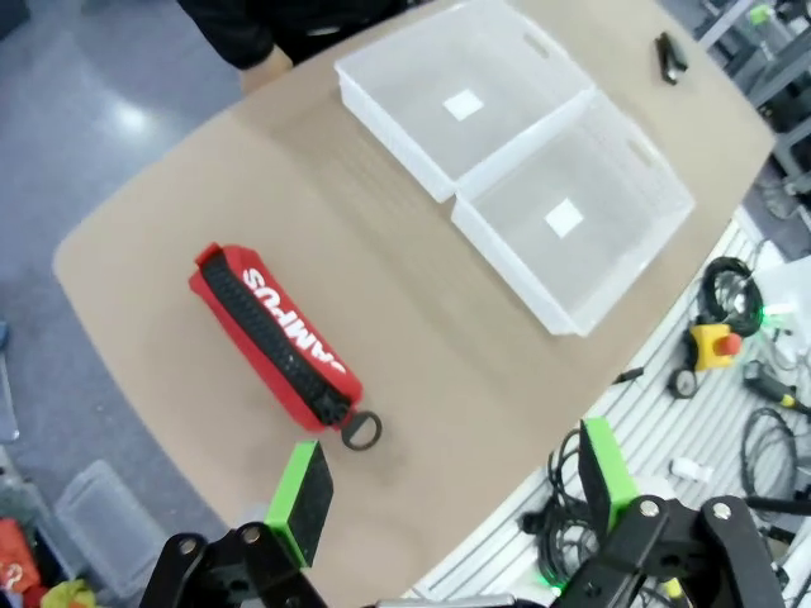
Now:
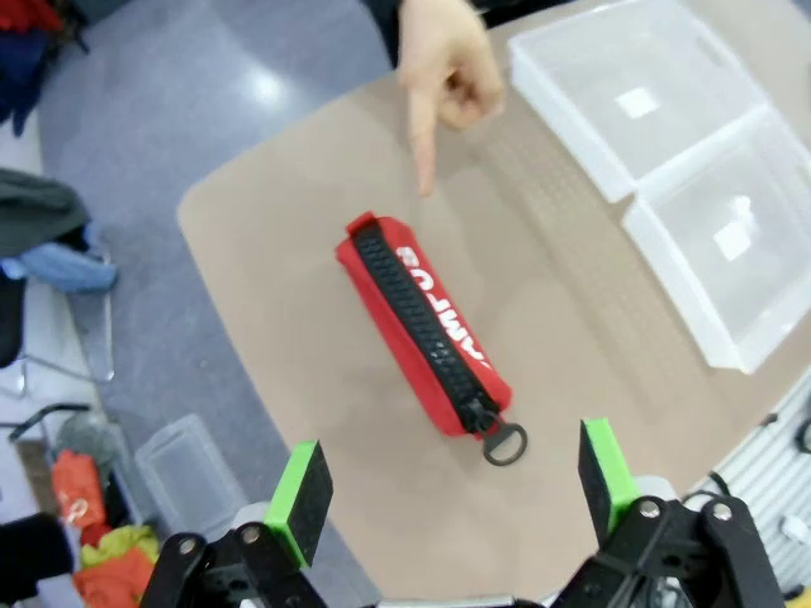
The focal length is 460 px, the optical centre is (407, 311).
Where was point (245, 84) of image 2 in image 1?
[109, 122]
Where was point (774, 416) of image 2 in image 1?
[640, 370]
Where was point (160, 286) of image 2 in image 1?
[49, 337]
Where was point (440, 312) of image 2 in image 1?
[288, 324]
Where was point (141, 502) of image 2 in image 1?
[70, 556]
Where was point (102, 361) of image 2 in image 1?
[6, 422]
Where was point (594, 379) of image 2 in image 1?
[442, 363]
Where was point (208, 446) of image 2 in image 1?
[120, 489]
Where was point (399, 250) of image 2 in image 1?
[245, 273]
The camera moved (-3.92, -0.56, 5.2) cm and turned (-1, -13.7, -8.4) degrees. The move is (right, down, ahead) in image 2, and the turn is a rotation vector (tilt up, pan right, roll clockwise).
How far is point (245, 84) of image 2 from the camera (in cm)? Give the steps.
In image 1: (109, 122)
Lens distortion: too large to triangulate
Depth ≈ 161.5 cm
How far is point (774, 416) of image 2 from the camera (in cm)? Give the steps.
In image 1: (640, 370)
Lens distortion: too large to triangulate
Depth ≈ 52.9 cm
